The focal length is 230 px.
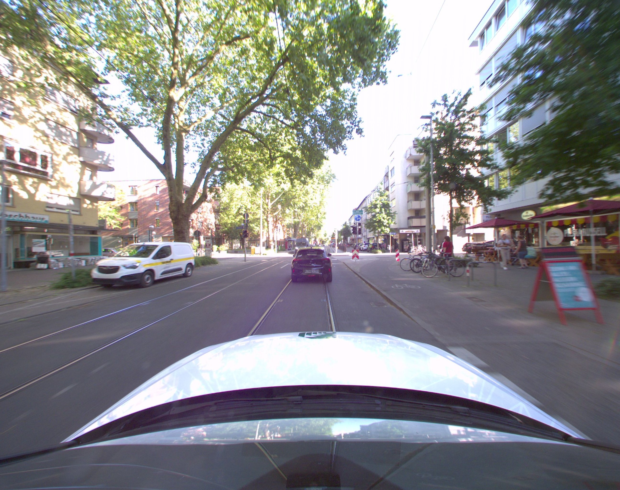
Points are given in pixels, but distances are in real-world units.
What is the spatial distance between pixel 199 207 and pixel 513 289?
17.0 meters

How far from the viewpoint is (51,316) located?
534 cm

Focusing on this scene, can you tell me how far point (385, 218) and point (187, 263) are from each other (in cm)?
2867

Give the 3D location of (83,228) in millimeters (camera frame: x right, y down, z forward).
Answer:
(-18477, -1228, 18535)

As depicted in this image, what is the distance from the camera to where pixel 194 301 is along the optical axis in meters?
6.44

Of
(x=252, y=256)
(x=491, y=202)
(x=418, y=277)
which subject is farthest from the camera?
(x=252, y=256)

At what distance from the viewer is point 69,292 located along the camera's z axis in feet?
26.3

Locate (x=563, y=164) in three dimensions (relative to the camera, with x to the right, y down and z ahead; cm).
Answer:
(729, -230, 677)

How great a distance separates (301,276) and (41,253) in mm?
20900

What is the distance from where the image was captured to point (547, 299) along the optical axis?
15.5ft

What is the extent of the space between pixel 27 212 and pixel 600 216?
33.3 metres

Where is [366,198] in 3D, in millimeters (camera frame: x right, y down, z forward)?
(15325, -13132, 68862)

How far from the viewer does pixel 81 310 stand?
5770 mm

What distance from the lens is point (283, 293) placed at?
24.2 feet

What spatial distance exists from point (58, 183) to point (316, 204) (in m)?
49.8

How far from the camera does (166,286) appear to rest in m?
9.19

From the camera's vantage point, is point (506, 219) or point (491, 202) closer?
point (491, 202)

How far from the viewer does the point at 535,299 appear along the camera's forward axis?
15.9 feet

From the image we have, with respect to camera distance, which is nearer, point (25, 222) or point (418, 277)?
point (418, 277)

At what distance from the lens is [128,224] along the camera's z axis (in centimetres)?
4255

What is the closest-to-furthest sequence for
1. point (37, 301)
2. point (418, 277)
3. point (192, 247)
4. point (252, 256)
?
1. point (37, 301)
2. point (418, 277)
3. point (192, 247)
4. point (252, 256)

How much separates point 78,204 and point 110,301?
19.0m
